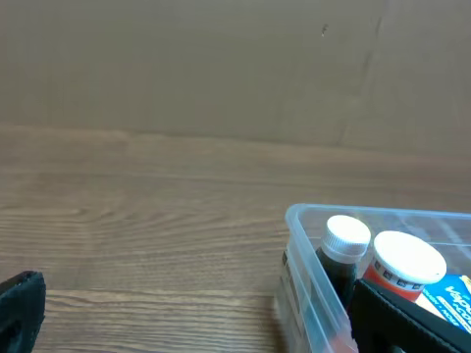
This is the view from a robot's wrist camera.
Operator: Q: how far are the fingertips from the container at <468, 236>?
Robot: 321 mm
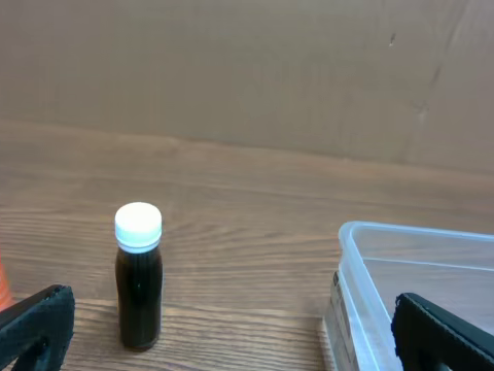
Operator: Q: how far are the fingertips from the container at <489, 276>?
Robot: 304 mm
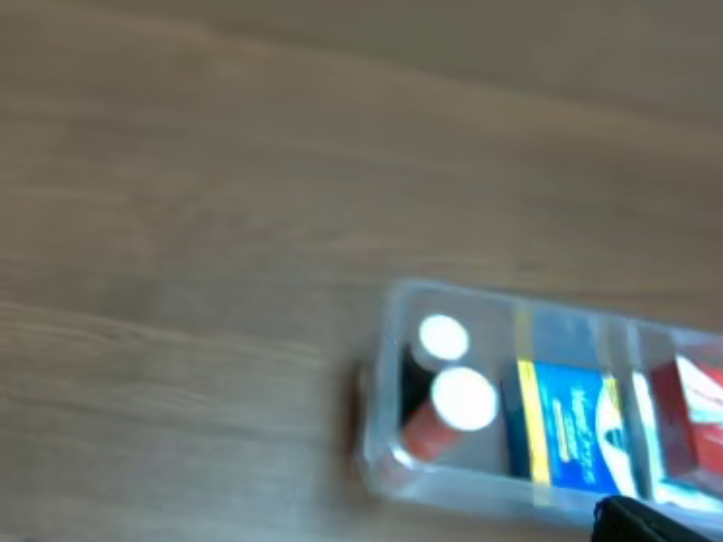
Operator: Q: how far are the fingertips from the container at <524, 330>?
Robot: 393 mm
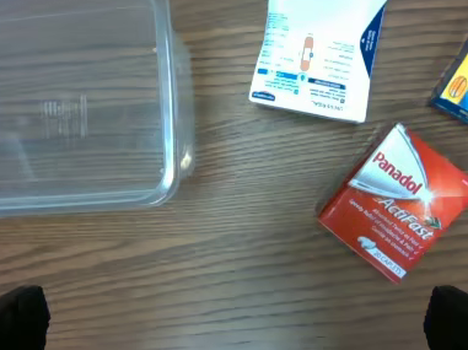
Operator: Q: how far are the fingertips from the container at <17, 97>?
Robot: 320 mm
